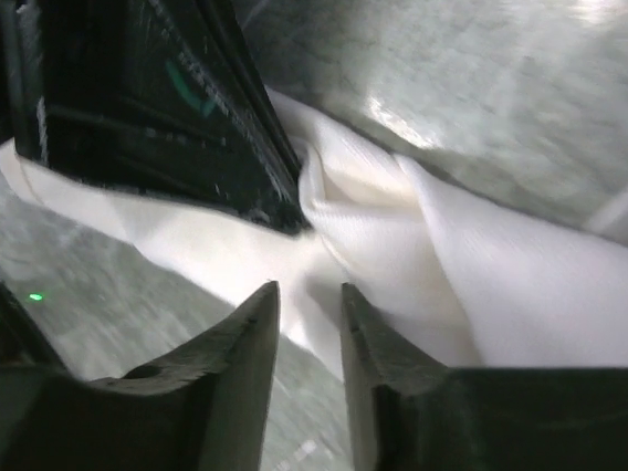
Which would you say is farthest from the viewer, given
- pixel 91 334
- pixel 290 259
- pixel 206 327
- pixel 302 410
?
pixel 91 334

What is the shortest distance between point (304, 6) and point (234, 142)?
5.1cm

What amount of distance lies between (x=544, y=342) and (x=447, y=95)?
0.238 ft

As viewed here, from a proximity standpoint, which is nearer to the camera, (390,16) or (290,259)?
(390,16)

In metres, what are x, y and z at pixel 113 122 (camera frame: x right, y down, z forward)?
(-0.057, -0.032, 0.124)

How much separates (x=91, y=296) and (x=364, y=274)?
22.6cm

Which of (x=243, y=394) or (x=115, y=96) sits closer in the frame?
(x=243, y=394)

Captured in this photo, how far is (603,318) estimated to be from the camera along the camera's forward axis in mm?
106

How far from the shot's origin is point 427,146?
0.13 meters

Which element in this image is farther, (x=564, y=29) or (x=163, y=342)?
(x=163, y=342)

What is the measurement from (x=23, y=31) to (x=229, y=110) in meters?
0.05

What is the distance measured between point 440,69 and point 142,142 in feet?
0.29

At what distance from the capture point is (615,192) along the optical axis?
10.6cm

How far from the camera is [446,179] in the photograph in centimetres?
13.0

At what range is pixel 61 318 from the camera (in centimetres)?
32.8

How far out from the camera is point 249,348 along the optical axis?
100mm

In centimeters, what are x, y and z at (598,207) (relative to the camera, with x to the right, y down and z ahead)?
(7.3, -0.7, 10.9)

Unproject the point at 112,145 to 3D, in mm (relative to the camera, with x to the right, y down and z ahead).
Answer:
(-61, -27, 133)

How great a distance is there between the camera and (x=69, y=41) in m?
0.11

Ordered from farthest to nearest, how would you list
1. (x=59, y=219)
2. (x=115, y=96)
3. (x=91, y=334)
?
(x=91, y=334) → (x=59, y=219) → (x=115, y=96)

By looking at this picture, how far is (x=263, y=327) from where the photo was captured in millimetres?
121

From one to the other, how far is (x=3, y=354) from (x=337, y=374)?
33.9 centimetres

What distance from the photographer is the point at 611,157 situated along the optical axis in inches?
4.10
